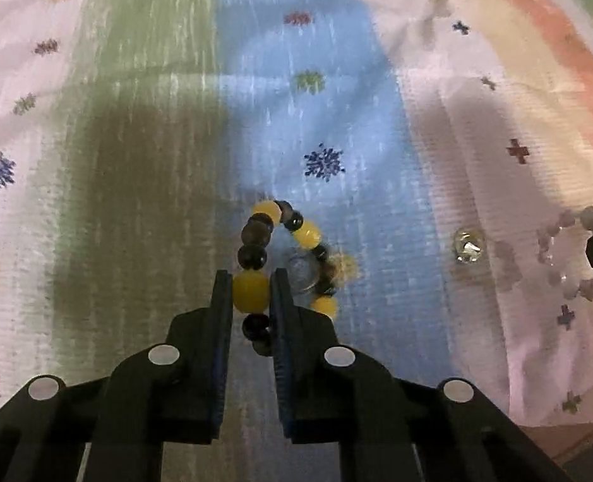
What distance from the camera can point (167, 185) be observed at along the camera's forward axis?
19.2cm

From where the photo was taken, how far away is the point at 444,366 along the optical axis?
0.606 feet

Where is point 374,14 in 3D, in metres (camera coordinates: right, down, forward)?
(0.066, -0.172, 0.259)

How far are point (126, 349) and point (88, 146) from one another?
11.2 cm

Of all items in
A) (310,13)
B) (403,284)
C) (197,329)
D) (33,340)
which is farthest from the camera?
(310,13)

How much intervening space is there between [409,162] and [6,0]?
0.36 metres

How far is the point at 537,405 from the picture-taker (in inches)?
7.19

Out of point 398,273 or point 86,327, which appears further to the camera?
point 398,273

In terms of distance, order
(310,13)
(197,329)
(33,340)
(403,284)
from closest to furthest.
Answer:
(197,329) → (33,340) → (403,284) → (310,13)

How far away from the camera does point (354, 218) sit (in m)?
0.20

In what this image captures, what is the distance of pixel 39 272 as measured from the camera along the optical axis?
0.16m

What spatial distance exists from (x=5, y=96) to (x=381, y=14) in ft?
0.93

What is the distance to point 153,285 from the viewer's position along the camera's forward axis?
17.4cm

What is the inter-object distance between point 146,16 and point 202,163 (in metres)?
0.14

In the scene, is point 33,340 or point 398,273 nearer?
point 33,340

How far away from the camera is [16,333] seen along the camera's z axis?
0.15 m

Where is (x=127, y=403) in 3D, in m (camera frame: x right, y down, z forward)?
(-0.030, 0.032, 0.064)

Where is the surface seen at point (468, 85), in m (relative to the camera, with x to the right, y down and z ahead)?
(0.126, -0.106, 0.243)

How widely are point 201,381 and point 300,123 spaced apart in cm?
17.2

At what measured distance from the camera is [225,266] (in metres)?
0.18

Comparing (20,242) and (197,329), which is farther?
(20,242)

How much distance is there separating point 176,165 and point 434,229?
0.477ft

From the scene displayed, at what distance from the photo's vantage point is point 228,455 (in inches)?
6.07
